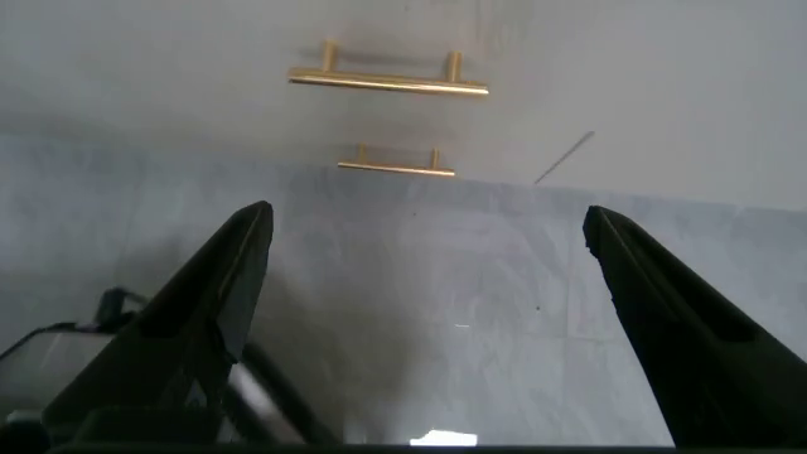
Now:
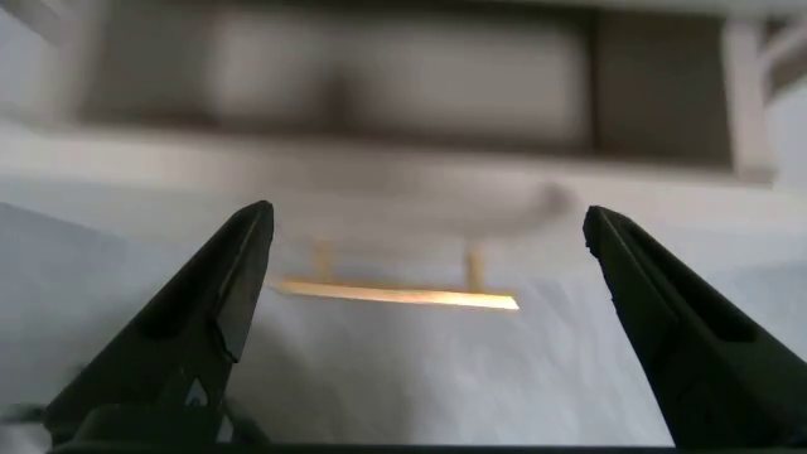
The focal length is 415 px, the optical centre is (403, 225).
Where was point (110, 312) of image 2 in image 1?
[132, 252]
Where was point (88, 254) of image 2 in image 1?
[113, 199]
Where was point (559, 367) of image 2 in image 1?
[547, 318]
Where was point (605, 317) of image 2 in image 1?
[594, 274]
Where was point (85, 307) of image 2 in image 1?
[109, 247]
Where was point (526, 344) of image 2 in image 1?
[517, 296]
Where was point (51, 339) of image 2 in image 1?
[79, 275]
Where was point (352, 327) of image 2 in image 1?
[354, 273]
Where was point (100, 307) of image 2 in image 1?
[123, 247]
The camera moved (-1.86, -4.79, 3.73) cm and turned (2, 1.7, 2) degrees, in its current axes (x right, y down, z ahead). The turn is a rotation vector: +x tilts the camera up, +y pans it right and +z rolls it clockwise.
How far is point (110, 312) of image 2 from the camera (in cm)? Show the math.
In image 1: (132, 252)
Lens distortion: small
With the camera's turn undone = (132, 252) rotated by (-2, -1.7, -2) degrees = (115, 277)
Parallax in y = 277 - 312 = -35 px
Pixels from centre = 277 - 225 = 52 px
Depth = (focal length × move down - pixels from centre × move ahead) / parallax = (415 × (-4.79) - 52 × 3.73) / (-35) = (-1987.85 - 193.96) / (-35) = -2181.81 / (-35) = 62.3 cm
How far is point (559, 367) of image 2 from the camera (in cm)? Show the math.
In image 1: (547, 318)
Lens distortion: small
With the camera's turn undone = (547, 318) rotated by (-2, -1.7, -2) degrees = (538, 327)
Parallax in y = 327 - 367 = -40 px
Pixels from centre = 327 - 225 = 102 px
Depth = (focal length × move down - pixels from centre × move ahead) / parallax = (415 × (-4.79) - 102 × 3.73) / (-40) = (-1987.85 - 380.46) / (-40) = -2368.31 / (-40) = 59.2 cm
